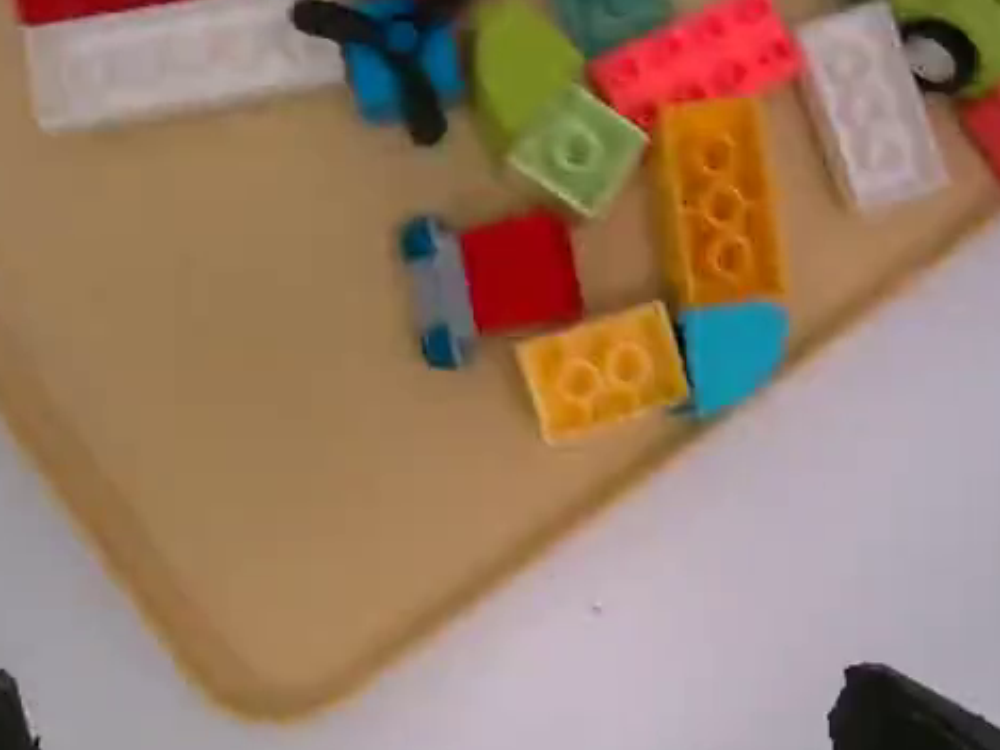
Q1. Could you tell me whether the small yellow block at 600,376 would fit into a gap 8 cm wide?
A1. yes

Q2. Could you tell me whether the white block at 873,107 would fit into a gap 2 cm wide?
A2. no

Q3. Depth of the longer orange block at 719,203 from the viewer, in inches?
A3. 10.4 in

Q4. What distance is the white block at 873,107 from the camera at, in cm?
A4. 27.5 cm

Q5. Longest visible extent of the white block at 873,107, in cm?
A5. 6.6 cm

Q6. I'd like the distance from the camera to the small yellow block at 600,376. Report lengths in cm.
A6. 26.0 cm

